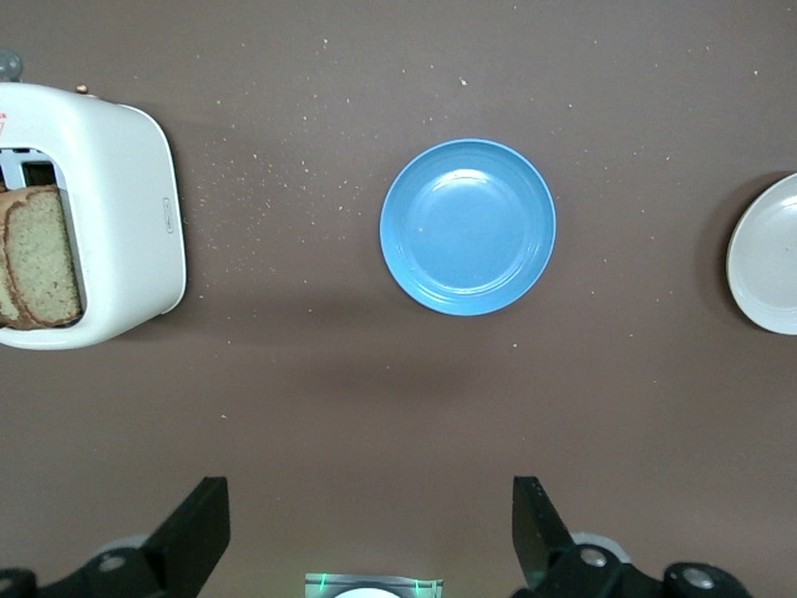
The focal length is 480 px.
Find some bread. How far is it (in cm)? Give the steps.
Location: (40, 298)
Opposite edges: (26, 189), (42, 326)
Size in the image = sqrt((42 - 26)^2 + (326 - 189)^2) = 138 px
True size: about 10.5 cm
Depth = focal length * true size / size in the image = 480 * 10.5 / 138 = 36.5 cm
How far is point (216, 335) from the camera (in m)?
0.59
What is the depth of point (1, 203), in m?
0.34
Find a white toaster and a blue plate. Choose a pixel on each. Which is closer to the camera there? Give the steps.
White toaster: pixel (106, 150), depth: about 41.0 cm
Blue plate: pixel (468, 214), depth: about 55.4 cm
Depths: 41.0 < 55.4
Answer: white toaster
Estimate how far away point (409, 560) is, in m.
0.68
